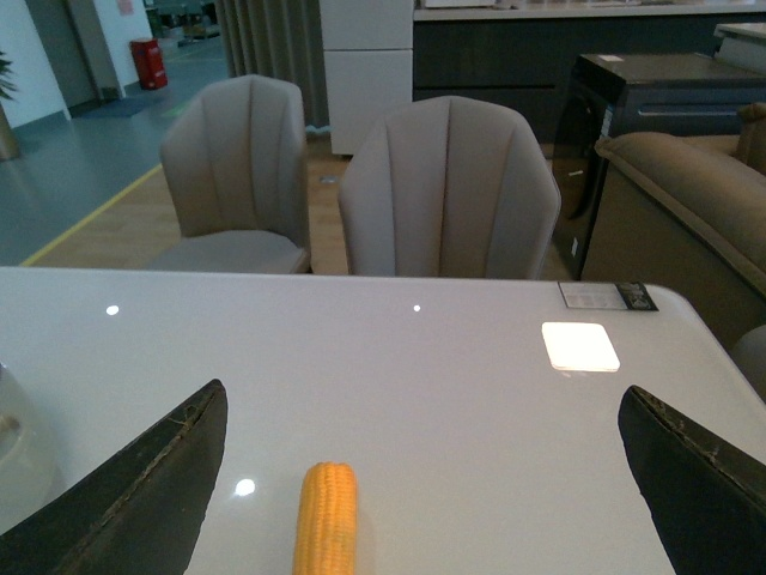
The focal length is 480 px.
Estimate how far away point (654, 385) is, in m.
0.607
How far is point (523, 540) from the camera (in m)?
0.431
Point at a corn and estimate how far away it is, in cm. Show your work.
Pixel: (326, 538)
Opposite edges: (299, 517), (356, 522)
Apparent size = sqrt((356 - 299)^2 + (522 - 517)^2) = 57 px
True size: about 4.8 cm
Depth = focal length * true size / apparent size = 480 * 4.8 / 57 = 40.4 cm
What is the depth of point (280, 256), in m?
1.477
